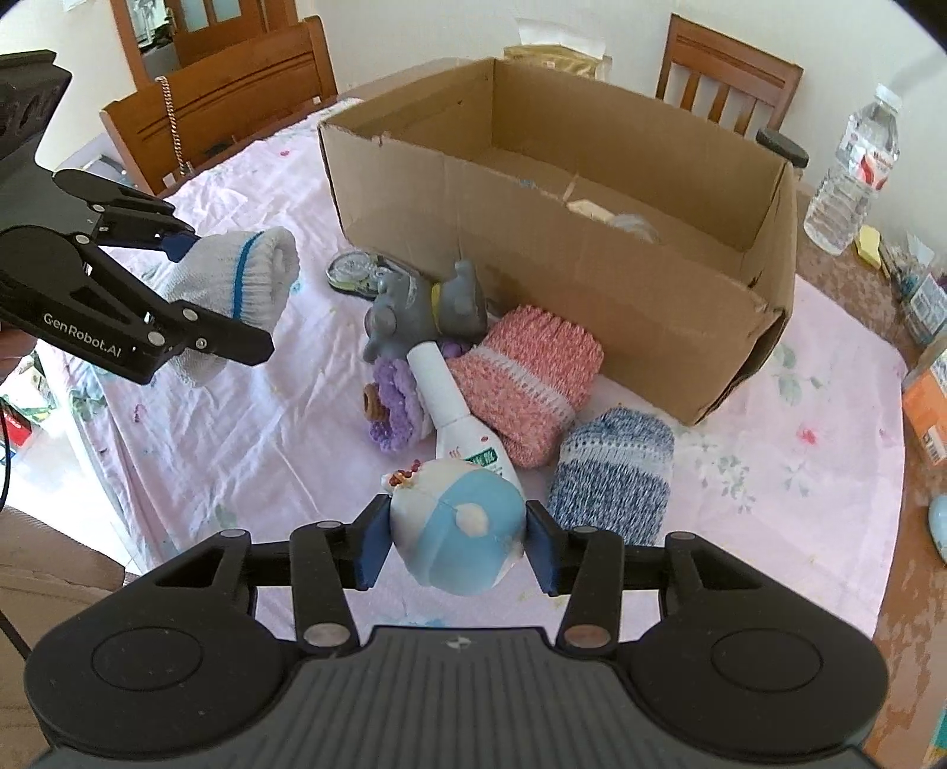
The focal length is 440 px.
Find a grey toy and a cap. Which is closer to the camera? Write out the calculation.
Grey toy: at (412, 310), depth ≈ 23.5 cm
Cap: at (445, 404), depth ≈ 19.6 cm
Comparison: 19.6 < 23.5
Closer to the camera: cap
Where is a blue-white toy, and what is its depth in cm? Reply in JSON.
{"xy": [458, 519], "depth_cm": 11.3}
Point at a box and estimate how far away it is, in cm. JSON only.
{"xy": [666, 324], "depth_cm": 19.1}
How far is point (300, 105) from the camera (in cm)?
58.7
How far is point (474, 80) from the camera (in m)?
0.32
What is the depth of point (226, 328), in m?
0.16
